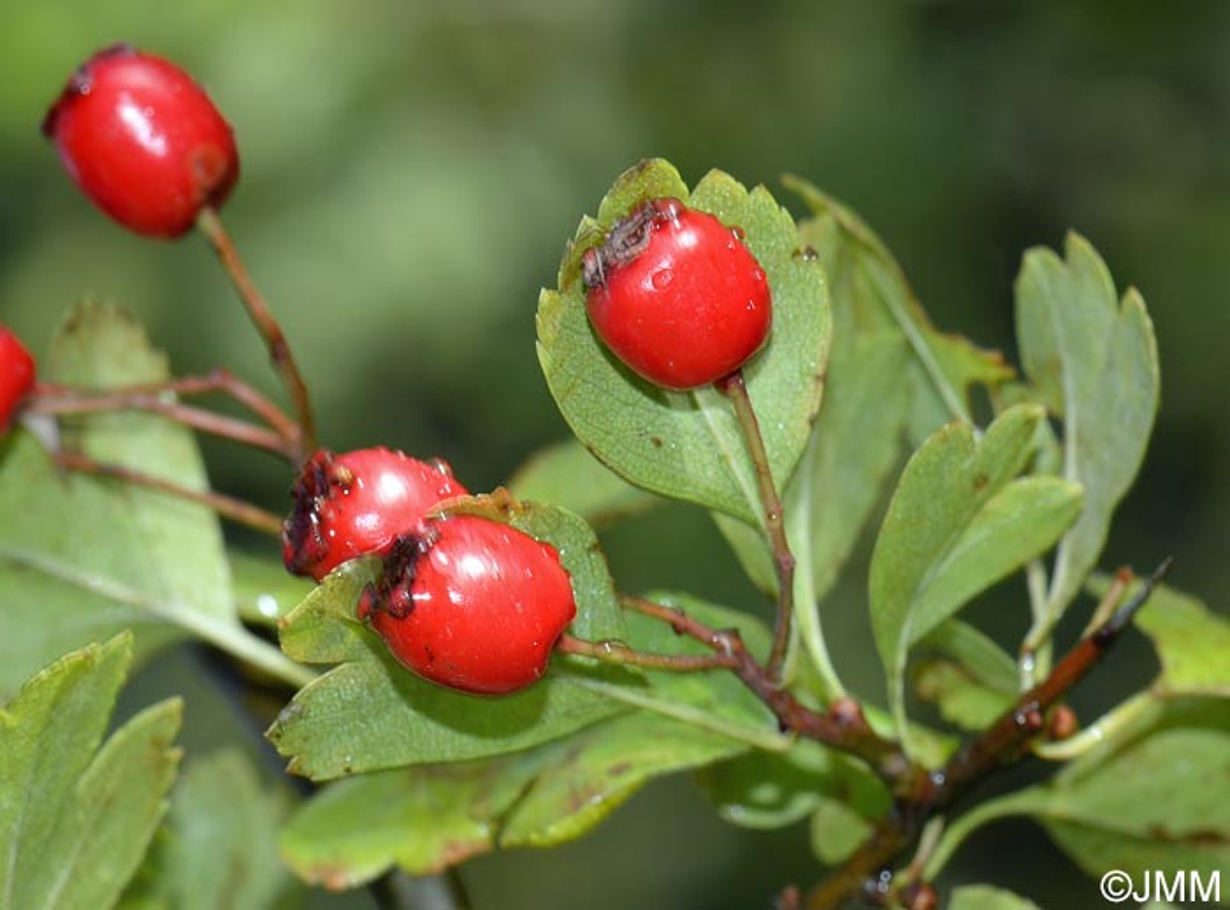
depth of the lobed green leaf at column 485, row 800
I need it in inches.
=> ~6.5 inches
How long is it, the berry stem at column 772, row 517? I need it in inches.
=> ~0.7 inches
How long is the pair of berries at column 431, row 568 in reality? I need it in inches.
=> ~0.6 inches
closer to camera: the berry stem at column 772, row 517 or the green leaf at column 860, row 406?
=> the berry stem
